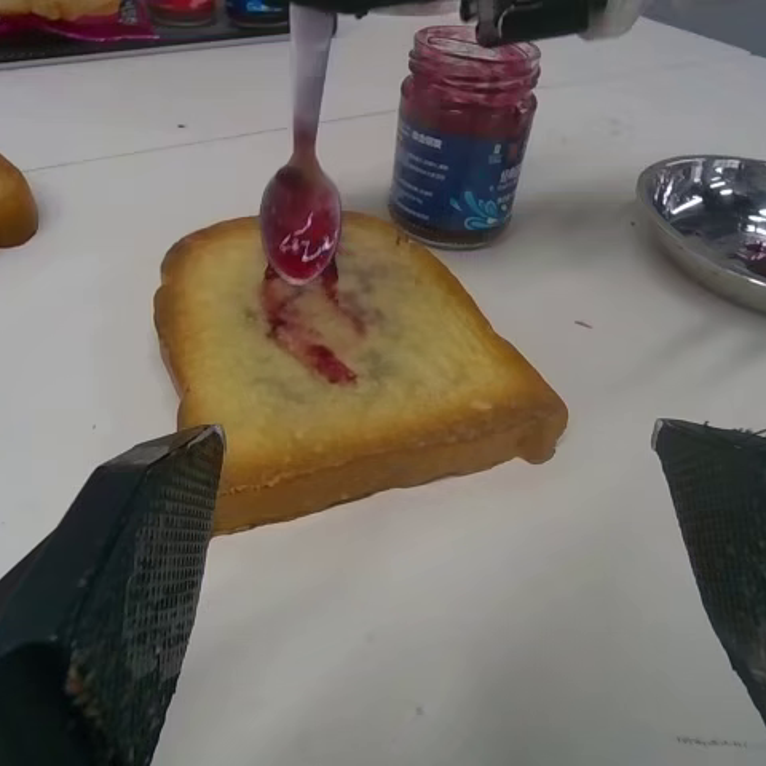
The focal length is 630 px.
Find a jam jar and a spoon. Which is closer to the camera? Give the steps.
Jam jar: pixel (469, 102), depth: about 24.9 cm
Spoon: pixel (299, 214), depth: about 20.5 cm
Depths: 20.5 < 24.9
Closer: spoon
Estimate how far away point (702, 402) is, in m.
0.23
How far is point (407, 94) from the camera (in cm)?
26.0
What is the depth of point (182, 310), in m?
0.20
